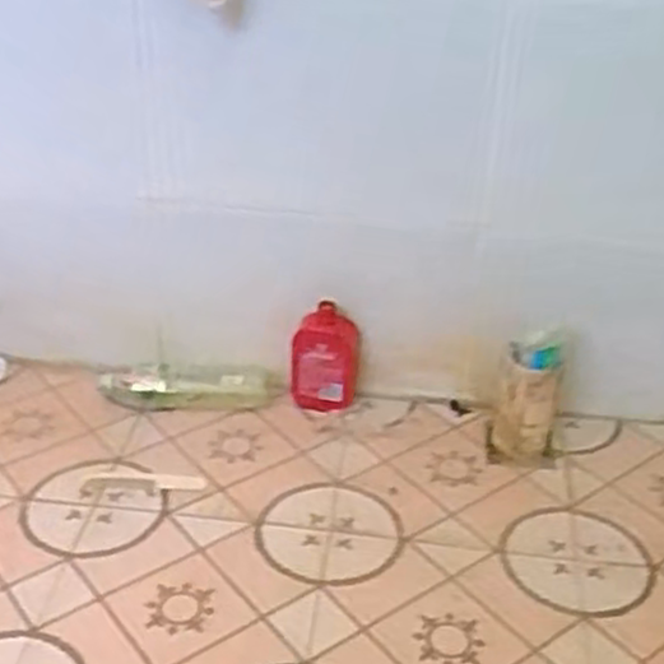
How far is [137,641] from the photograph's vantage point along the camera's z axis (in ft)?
3.289

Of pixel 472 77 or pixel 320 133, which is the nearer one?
pixel 472 77

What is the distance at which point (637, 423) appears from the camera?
1.323 meters

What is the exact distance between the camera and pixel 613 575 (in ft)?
3.604

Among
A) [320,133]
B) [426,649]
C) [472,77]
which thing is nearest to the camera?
[426,649]

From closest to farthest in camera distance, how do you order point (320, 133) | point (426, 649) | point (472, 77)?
point (426, 649), point (472, 77), point (320, 133)

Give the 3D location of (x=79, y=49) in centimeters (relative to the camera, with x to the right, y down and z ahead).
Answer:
(-31.8, -35.7, 121.8)

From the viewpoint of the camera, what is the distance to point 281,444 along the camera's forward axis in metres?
1.298

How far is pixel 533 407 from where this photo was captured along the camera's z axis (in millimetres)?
1241

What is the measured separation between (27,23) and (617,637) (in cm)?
101.8

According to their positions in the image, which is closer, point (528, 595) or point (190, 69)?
point (528, 595)

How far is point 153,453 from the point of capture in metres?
1.266

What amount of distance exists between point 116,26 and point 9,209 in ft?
1.194

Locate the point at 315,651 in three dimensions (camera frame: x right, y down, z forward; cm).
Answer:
(-1.7, 33.7, 100.1)

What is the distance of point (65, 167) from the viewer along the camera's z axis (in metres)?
1.356

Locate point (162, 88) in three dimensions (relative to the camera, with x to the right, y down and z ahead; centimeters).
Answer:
(-21.7, -31.2, 123.6)

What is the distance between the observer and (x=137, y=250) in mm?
1398

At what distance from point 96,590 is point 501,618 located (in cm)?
44.9

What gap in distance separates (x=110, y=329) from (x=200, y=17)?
1.695 feet

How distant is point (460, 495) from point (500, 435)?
12.1 centimetres

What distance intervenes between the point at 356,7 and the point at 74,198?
509 millimetres

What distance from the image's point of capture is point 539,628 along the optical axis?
102.7 centimetres

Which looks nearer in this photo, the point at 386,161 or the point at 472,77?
the point at 472,77
